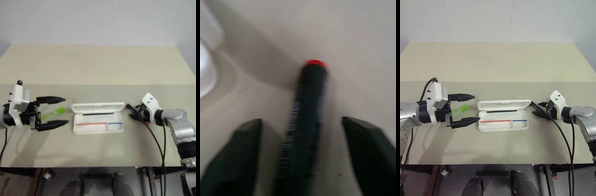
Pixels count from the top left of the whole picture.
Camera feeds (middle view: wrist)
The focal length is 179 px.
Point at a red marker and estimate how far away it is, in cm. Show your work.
Position in the image: (304, 117)
Edges: (287, 136), (319, 142)
Apparent span = √((319 − 287)² + (142 − 136)²) = 33 px
Real span ≈ 1.7 cm
Distance from the camera = focal length × real span ÷ apparent span = 179 × 1.7 ÷ 33 = 9.2 cm
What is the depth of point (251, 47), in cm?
12.4
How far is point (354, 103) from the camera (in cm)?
10.9
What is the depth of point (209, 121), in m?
0.098
